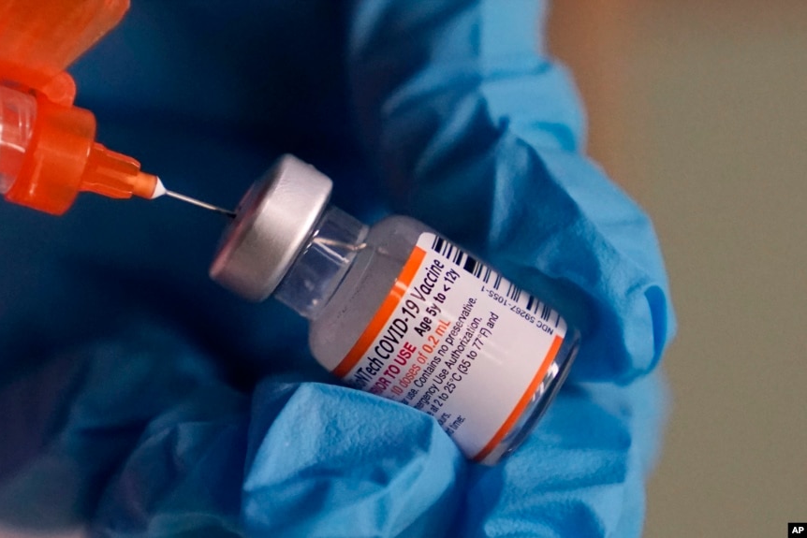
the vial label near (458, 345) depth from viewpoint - 88 millimetres
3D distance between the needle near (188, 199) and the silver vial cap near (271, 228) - 10 millimetres
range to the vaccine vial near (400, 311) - 86 millimetres
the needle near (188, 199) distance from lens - 91 millimetres
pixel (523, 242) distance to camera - 99 millimetres
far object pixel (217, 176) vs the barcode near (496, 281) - pixel (217, 176)
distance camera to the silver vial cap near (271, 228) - 87 millimetres
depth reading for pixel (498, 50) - 100 millimetres
